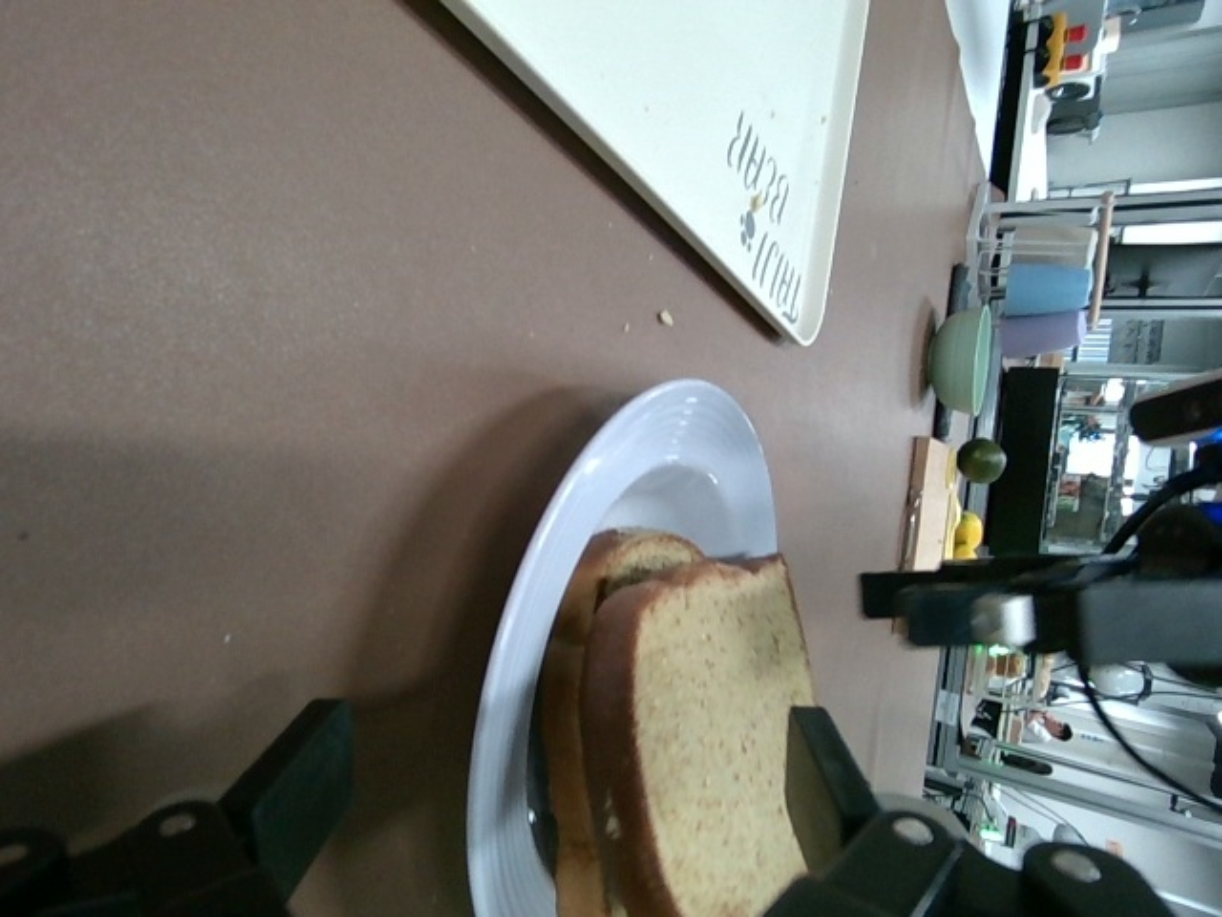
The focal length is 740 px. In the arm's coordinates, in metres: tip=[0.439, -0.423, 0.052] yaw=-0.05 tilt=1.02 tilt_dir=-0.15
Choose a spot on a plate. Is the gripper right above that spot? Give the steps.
Plate: pixel (676, 463)
Where the gripper would land: (383, 683)
Error right in the image ≈ 0.119 m
Error up in the image ≈ 0.043 m
Image right, in the arm's axes = (cos(yaw), sin(yaw)) = (cos(-0.05), sin(-0.05)) = (0.999, -0.050)
Image up, in the arm's axes = (-sin(yaw), cos(yaw)) = (0.050, 0.999)
Move = error right × image right + error up × image up = 0.119 × (0.999, -0.050) + 0.043 × (0.050, 0.999) = (0.121, 0.037) m
Target = tip + move = (0.439, -0.423) + (0.121, 0.037) = (0.560, -0.386) m
Distance to move = √(0.121² + 0.037²) = 0.127 m
Lined up (within 0.02 m)? 0.127 ≥ 0.02, so no
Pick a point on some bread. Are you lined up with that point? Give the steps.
Bread: pixel (697, 667)
Where the gripper would land: (383, 683)
Error right in the image ≈ 0.079 m
Error up in the image ≈ -0.014 m (as if seen from straight overhead; perspective puts the point's pixel above the landing spot)
Image right, in the arm's axes = (cos(yaw), sin(yaw)) = (cos(-0.05), sin(-0.05)) = (0.999, -0.050)
Image up, in the arm's axes = (-sin(yaw), cos(yaw)) = (0.050, 0.999)
Move = error right × image right + error up × image up = 0.079 × (0.999, -0.050) + (-0.014) × (0.050, 0.999) = (0.078, -0.018) m
Target = tip + move = (0.439, -0.423) + (0.078, -0.018) = (0.517, -0.441) m
Distance to move = √(0.078² + (-0.018)²) = 0.080 m
Lined up (within 0.02 m)? 0.080 ≥ 0.02, so no
